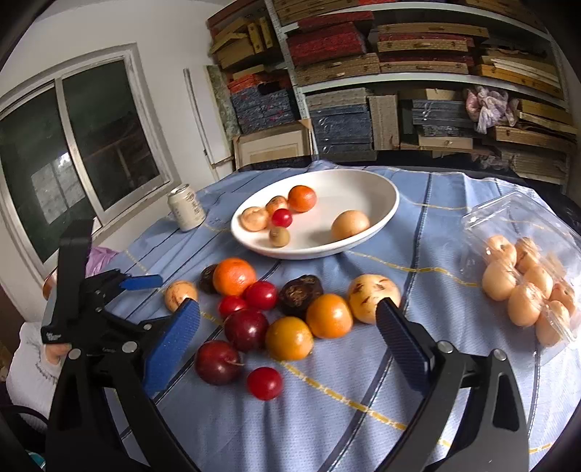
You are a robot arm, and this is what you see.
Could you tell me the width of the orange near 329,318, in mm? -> roughly 35 mm
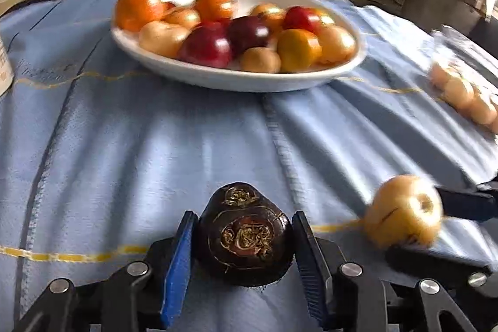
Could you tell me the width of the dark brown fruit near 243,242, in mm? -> roughly 43 mm
